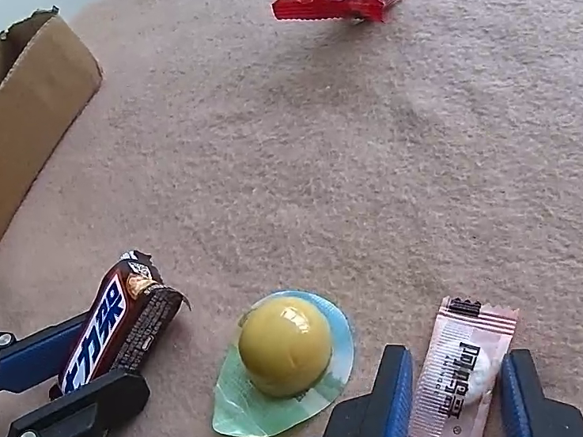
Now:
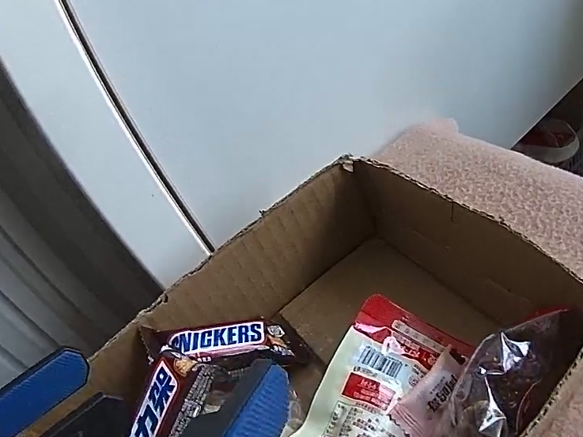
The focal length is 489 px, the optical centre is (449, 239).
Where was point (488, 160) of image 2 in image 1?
out of view
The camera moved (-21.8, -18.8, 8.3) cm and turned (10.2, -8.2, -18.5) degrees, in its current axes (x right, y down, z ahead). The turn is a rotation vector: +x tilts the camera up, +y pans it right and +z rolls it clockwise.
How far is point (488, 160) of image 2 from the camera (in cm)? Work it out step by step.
In image 1: out of view, so can't triangulate
Estimated depth ≈ 32.6 cm
